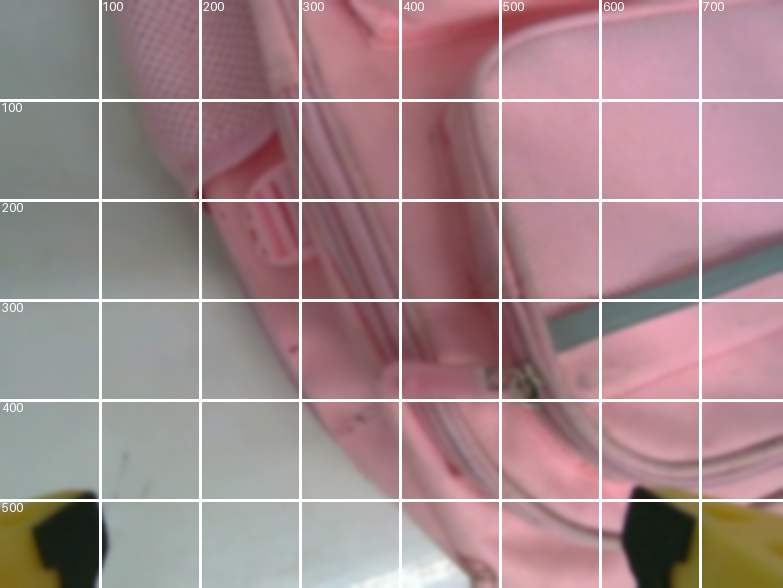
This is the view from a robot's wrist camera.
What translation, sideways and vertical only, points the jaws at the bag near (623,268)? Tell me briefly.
Correction is 0.080 meters right and 0.017 meters up.
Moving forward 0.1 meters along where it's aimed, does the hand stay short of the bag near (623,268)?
no
